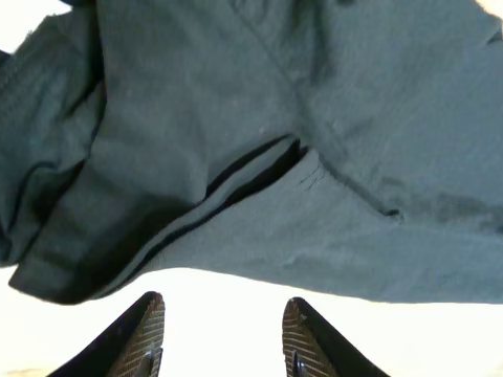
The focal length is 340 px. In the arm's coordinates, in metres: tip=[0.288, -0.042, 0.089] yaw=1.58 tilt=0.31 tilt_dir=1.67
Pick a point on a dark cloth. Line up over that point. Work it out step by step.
Dark cloth: at (291, 141)
Going straight down, the gripper lands at: (168, 177)
Error right in the image ~ 0.071 m
Error up in the image ~ 0.014 m
Image right, in the arm's axes = (cos(yaw), sin(yaw)) = (cos(1.58), sin(1.58)) = (-0.009, 1.000)
Image up, in the arm's axes = (-sin(yaw), cos(yaw)) = (-1.000, -0.009)
Move = error right * image right + error up * image up = 0.071 * (-0.009, 1.000) + 0.014 * (-1.000, -0.009) = (-0.015, 0.071) m
New position = tip + move = (0.288, -0.042) + (-0.015, 0.071) = (0.273, 0.029) m
Distance to move = sqrt((-0.015)**2 + 0.071**2) = 0.073 m
Lined up to begin with (within 0.02 m)? 0.073 >= 0.02, so no
